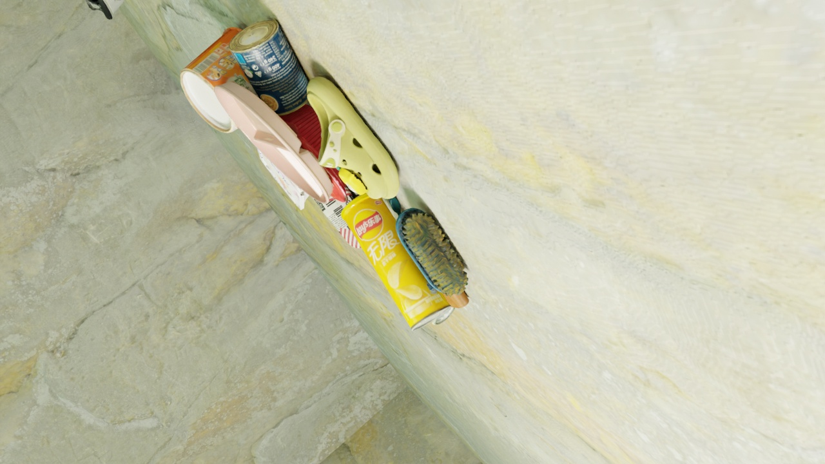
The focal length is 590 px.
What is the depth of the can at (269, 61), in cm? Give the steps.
Endpoints: (248, 25), (296, 110)
Physical size: about 13.6 cm
Size in the image = sqrt((296 - 248)^2 + (110 - 25)^2) = 98 px
Distance from the camera = focal length * physical size / size in the image = 590 * 13.6 / 98 = 81.9 cm
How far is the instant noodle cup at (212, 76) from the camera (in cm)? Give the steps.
Endpoints: (229, 27), (229, 132)
Physical size: about 17.4 cm
Size in the image = 132 - 27 = 105 px
Distance from the camera = focal length * physical size / size in the image = 590 * 17.4 / 105 = 97.8 cm
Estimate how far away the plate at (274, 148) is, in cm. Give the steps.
Endpoints: (218, 85), (330, 197)
Physical size: about 23.2 cm
Size in the image = sqrt((330 - 218)^2 + (197 - 85)^2) = 158 px
Distance from the camera = focal length * physical size / size in the image = 590 * 23.2 / 158 = 86.6 cm
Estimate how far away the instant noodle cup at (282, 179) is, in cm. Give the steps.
Endpoints: (258, 152), (306, 201)
Physical size: about 13.3 cm
Size in the image = sqrt((306 - 258)^2 + (201 - 152)^2) = 69 px
Distance from the camera = focal length * physical size / size in the image = 590 * 13.3 / 69 = 113.7 cm
